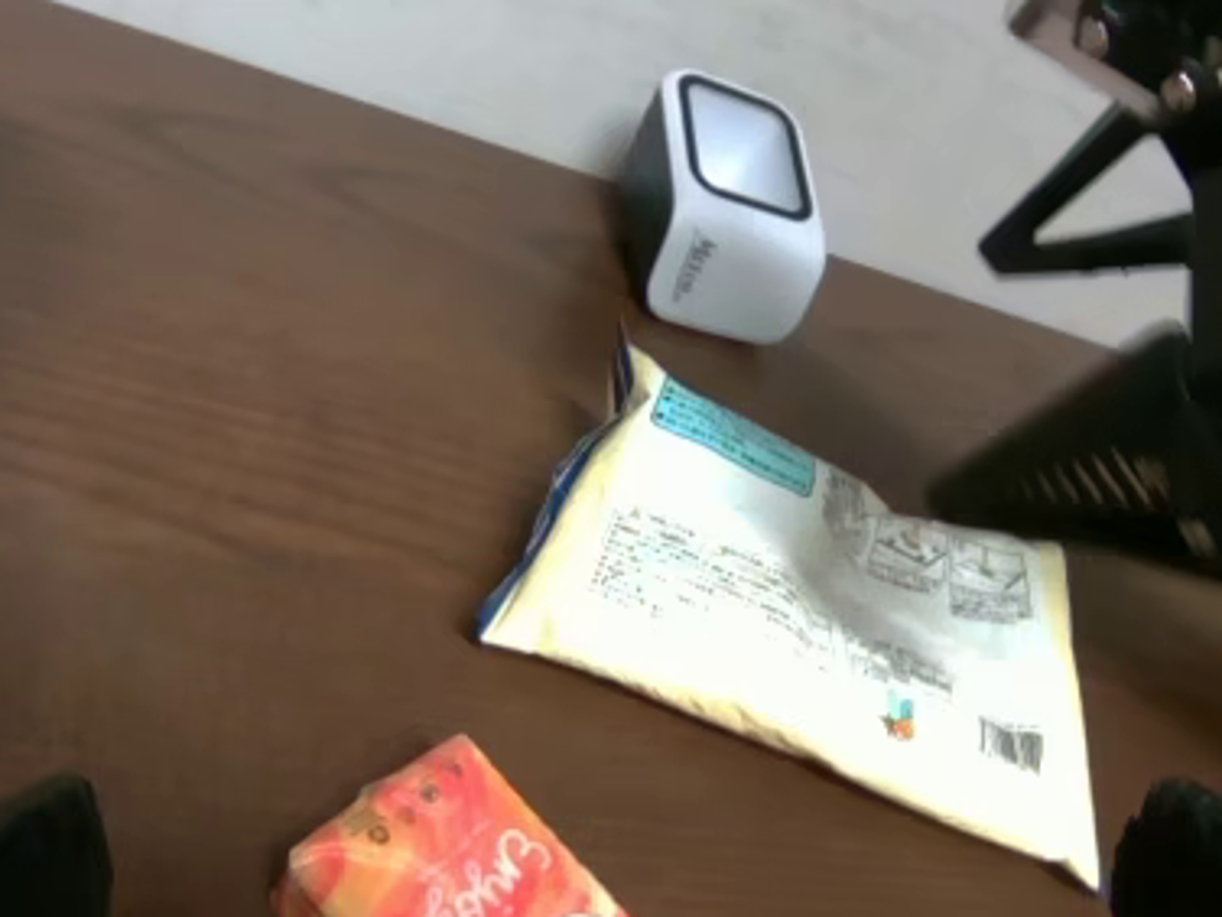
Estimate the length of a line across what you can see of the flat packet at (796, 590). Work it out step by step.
Real size ≈ 20.7 cm
Edge pixels: (552, 491), (1079, 705)
Apparent size = √((1079 − 552)² + (705 − 491)²) = 569 px
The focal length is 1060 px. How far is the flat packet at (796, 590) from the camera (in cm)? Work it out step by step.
Distance from the camera = focal length × real size / apparent size = 1060 × 20.7 / 569 = 38.6 cm
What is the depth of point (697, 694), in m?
0.32
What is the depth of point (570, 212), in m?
0.56
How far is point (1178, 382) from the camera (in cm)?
23.6
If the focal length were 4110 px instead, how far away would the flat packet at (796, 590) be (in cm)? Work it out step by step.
Distance from the camera = focal length × real size / apparent size = 4110 × 20.7 / 569 = 149.5 cm
